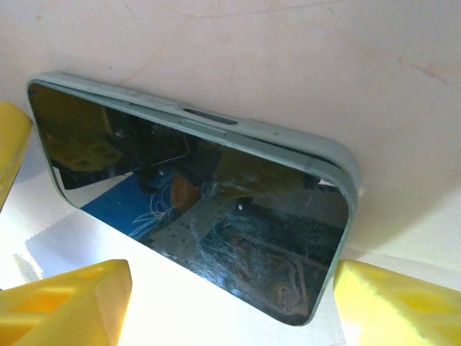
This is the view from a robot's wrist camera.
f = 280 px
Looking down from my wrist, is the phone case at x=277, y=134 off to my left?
no
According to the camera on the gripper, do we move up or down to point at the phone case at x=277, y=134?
up
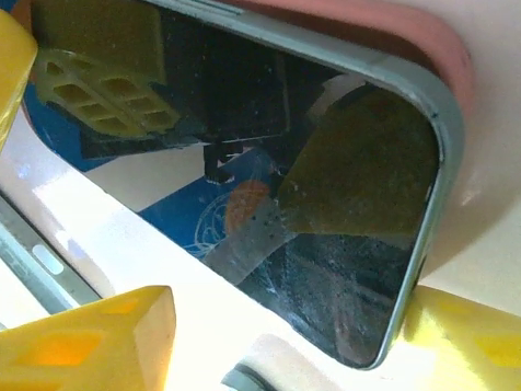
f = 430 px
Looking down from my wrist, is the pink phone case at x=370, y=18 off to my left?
no
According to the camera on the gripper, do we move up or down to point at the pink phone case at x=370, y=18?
up
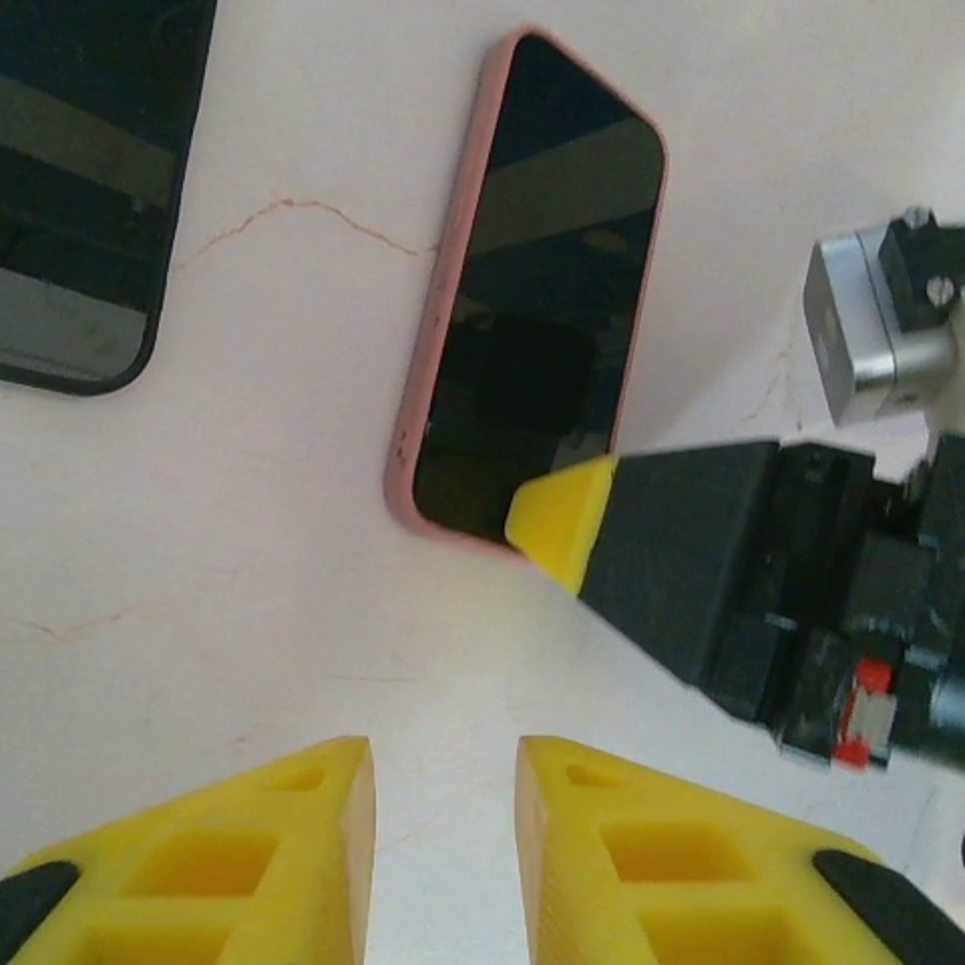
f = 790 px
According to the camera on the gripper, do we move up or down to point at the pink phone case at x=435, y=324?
up
